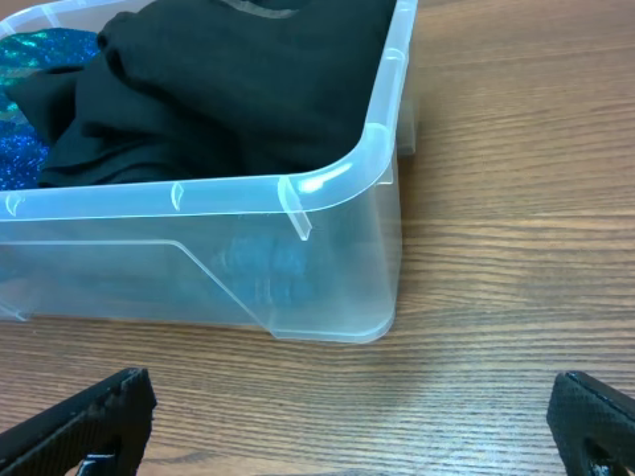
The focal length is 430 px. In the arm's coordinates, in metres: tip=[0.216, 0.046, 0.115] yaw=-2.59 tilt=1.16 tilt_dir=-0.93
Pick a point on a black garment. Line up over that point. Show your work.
Black garment: pixel (224, 93)
Going straight down, the gripper lands: below the picture
Offset right in the picture: about -0.059 m
Offset up in the picture: about 0.141 m
Picture right, in the arm's axes = (cos(yaw), sin(yaw)) = (cos(-2.59), sin(-2.59)) = (-0.852, -0.524)
Picture up, in the arm's axes = (-sin(yaw), cos(yaw)) = (0.524, -0.852)
Move = offset right * picture right + offset up * picture up = -0.059 * (-0.852, -0.524) + 0.141 * (0.524, -0.852) = (0.124, -0.089) m
Target = tip + move = (0.216, 0.046) + (0.124, -0.089) = (0.340, -0.043) m
Length of the move = sqrt(0.124^2 + (-0.089)^2) = 0.153 m
Lined up before moving (within 0.02 m)? 0.153 >= 0.02, so no
